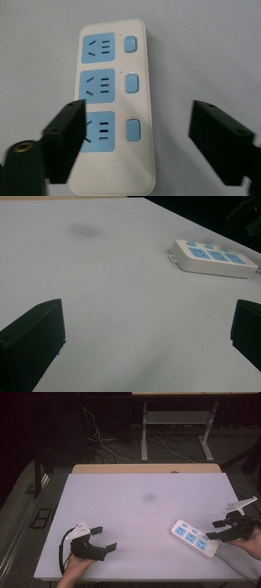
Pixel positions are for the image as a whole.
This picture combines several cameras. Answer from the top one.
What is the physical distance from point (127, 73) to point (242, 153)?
114mm

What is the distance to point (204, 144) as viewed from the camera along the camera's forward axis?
8.9 centimetres

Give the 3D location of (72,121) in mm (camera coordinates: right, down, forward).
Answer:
(-25, 11, 76)

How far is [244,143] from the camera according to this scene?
0.223ft

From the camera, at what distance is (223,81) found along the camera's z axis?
0.180 m

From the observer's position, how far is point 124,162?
13.9 centimetres

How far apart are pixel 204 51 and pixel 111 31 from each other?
0.101 meters

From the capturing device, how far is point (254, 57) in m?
0.184

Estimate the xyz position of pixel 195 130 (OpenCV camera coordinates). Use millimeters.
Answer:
(34, 18, 96)

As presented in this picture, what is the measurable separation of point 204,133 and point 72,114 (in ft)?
0.210

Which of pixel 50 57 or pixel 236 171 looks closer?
pixel 236 171

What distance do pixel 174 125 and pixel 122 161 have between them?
63mm

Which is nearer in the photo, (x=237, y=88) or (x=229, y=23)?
(x=237, y=88)

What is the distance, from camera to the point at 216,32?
7.83 inches

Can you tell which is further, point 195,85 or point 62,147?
point 195,85

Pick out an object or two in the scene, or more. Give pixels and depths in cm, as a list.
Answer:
- tiny red light (121,115): 15.1 cm

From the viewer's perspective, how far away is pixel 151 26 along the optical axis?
213 millimetres

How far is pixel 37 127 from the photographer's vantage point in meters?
0.191
